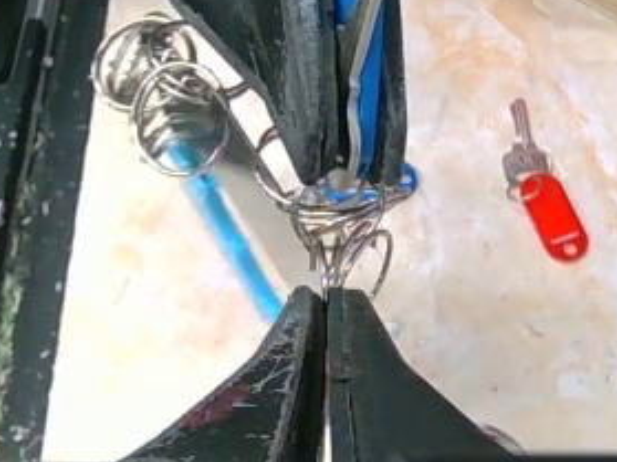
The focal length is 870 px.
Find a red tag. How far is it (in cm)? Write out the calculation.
Position in the image: (565, 237)
Opposite edges: (533, 176), (575, 259)
Size in the image = sqrt((575 - 533)**2 + (259 - 176)**2) = 93 px
Physical size ~ 4.7 cm
Depth = focal length * physical size / size in the image = 870 * 4.7 / 93 = 44.0 cm
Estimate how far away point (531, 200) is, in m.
0.436
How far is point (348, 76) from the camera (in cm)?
13.1
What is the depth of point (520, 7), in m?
0.496
